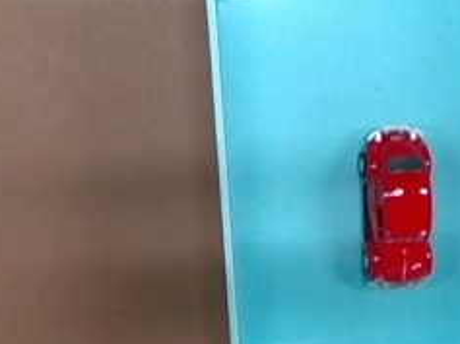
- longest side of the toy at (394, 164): 4.3 inches
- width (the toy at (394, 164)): 1.8 inches
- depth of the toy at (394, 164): 19.9 inches
